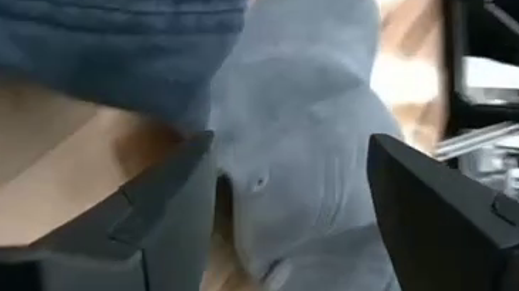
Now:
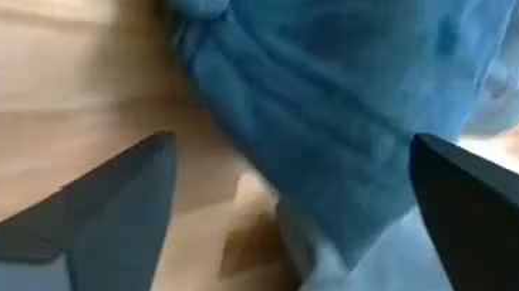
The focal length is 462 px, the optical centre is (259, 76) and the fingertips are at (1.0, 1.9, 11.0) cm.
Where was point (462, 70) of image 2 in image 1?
out of view
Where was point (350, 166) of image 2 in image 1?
[134, 48]
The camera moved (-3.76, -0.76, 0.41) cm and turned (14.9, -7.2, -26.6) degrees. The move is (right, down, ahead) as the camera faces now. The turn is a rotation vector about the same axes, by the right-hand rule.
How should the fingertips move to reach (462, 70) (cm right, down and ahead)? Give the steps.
In image 1: out of view, so can't triangulate
Depth by eye ≈ 13.7 cm
Right of the camera = (x - centre x) · depth / focal length = (462 - 259) · 13.7 / 462 = 6.0 cm
Down from the camera = (y - centre y) · depth / focal length = (70 - 76) · 13.7 / 462 = -0.2 cm
Offset = (right, down, depth) - fingertips = (6.0, -0.2, 13.7) - (1.0, 1.9, 11.0) = (5.0, -2.1, 2.7) cm
Between the fingers? no
